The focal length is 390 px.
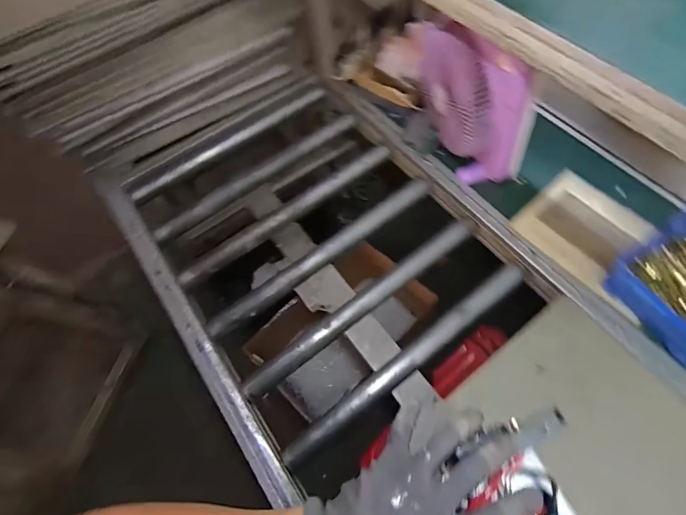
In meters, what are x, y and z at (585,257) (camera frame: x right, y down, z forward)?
(0.488, -0.001, 0.751)

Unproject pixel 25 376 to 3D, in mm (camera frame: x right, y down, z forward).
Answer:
(-1339, 504, 1783)

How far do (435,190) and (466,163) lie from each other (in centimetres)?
10.1

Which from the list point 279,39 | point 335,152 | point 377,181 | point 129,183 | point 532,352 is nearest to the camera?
point 532,352

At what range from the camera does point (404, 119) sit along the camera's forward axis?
0.960m

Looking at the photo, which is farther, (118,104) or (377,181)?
(377,181)

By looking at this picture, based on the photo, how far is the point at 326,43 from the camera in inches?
41.56

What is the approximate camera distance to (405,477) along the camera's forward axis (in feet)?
0.948

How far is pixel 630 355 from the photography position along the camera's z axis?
2.265 feet

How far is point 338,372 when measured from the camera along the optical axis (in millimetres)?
1364

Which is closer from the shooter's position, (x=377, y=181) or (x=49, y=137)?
(x=49, y=137)

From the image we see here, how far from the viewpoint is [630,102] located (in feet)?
1.519

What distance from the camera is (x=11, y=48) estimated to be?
0.763 m

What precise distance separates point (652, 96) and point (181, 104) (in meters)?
1.047

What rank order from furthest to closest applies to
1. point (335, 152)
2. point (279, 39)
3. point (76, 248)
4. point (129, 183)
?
point (76, 248) > point (335, 152) > point (129, 183) > point (279, 39)

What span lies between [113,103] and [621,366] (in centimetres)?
124.3

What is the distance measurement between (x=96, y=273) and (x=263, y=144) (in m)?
1.021

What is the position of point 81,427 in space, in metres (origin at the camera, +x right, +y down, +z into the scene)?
(-0.912, 0.599, 1.467)

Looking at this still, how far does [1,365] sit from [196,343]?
146.3cm

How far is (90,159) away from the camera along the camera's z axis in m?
1.077

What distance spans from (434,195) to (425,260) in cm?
19.4

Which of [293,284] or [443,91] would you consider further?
[293,284]

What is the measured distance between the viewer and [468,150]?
80.5 centimetres
